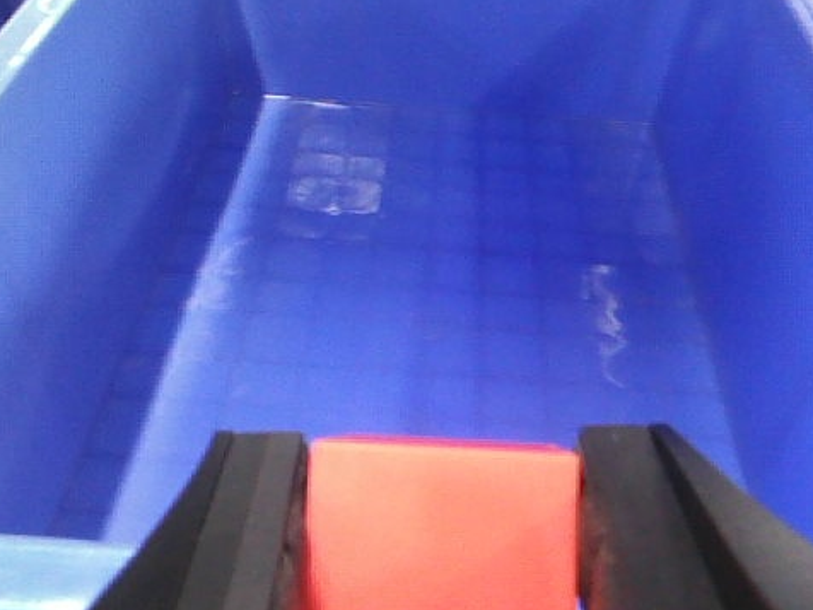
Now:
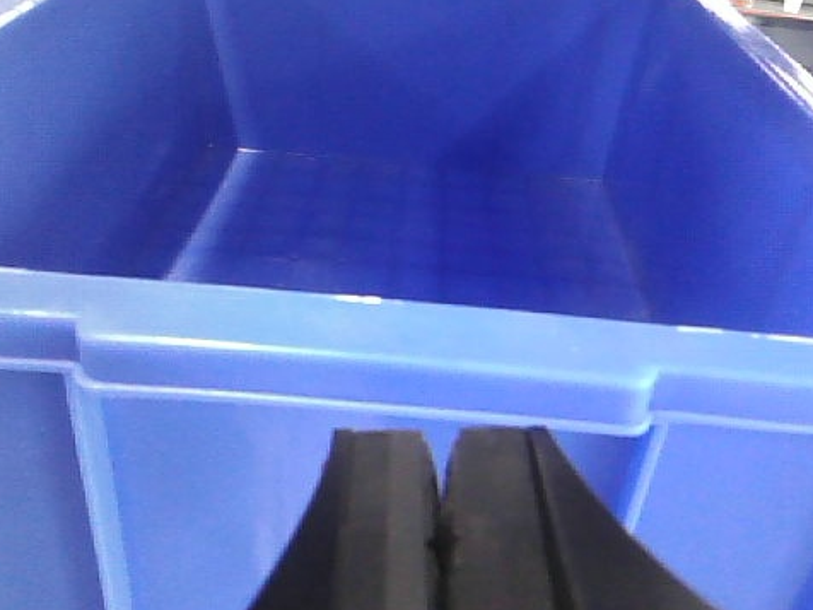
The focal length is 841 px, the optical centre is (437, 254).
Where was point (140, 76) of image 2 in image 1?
[157, 58]
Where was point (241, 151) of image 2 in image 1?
[268, 98]
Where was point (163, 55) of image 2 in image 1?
[179, 24]
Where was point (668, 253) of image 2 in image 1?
[718, 245]
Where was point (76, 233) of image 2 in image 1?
[104, 257]
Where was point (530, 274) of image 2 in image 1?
[571, 254]
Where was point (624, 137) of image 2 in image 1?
[676, 86]
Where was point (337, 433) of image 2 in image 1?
on the gripper
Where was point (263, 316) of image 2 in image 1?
hidden
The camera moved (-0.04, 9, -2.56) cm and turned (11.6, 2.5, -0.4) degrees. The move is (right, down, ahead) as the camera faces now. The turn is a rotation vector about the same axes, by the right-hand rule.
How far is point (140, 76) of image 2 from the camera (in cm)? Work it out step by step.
Same point in image 1: (157, 58)
Lens distortion: small
Without the rotation = (157, 58) rotated by (-11.6, -2.5, 0.4) degrees = (124, 228)
Disparity in y = 228 - 76 = 152 px
Pixels from centre = 228 - 254 = -26 px
Depth = (focal length · move down - pixels from centre · move ahead) / disparity = (841 · 9 - (-26) · (-2.56)) / 152 = (7569 - 66.56) / 152 = 7502.44 / 152 = 49.4 cm
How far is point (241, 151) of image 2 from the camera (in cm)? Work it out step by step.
Same point in image 1: (268, 98)
Lens distortion: small
Without the rotation = (268, 98) rotated by (-11.6, -2.5, 0.4) degrees = (233, 268)
Disparity in y = 268 - 151 = 117 px
Pixels from centre = 268 - 254 = 14 px
Depth = (focal length · move down - pixels from centre · move ahead) / disparity = (841 · 9 - 14 · (-2.56)) / 117 = (7569 - (-35.84)) / 117 = 7604.84 / 117 = 65.0 cm
